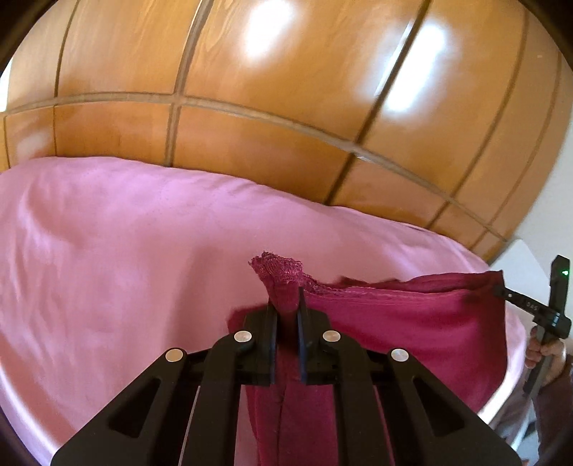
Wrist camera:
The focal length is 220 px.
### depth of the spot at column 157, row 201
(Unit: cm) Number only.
28.7

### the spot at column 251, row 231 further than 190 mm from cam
yep

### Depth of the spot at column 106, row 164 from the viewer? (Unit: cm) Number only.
29.4

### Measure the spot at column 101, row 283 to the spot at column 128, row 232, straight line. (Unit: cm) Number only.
8.1

